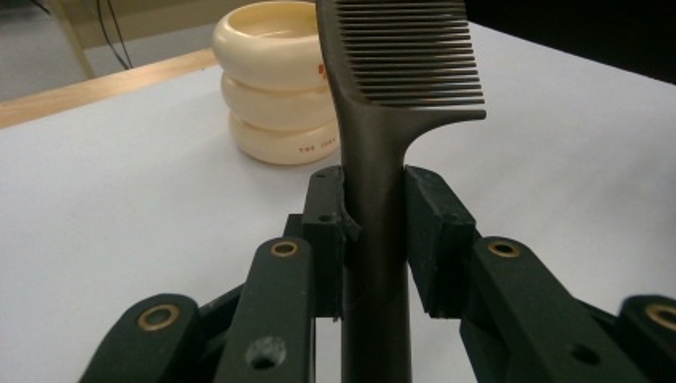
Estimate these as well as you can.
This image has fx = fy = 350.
Estimate the distance from the camera to the cup near (275, 78).
22.3cm.

How far does the camera sit from the spot at pixel (59, 296)?
That's 19.4cm.

how far past the spot at pixel (82, 315) is the spot at pixel (582, 155), depth-wise
It's 11.7cm farther away.

How far away from the viewer does the comb near (375, 184) sit?
I'd say 9.3cm.

Work out how far the spot at pixel (538, 205) is from the camera's viewpoint.
Roughly 25.9cm from the viewpoint.

For the spot at pixel (593, 193) and the spot at pixel (627, 366), which is farther from the camera?
The spot at pixel (593, 193) sits farther back.

The spot at pixel (8, 243) is how far from the camera?
That's 21.8cm.

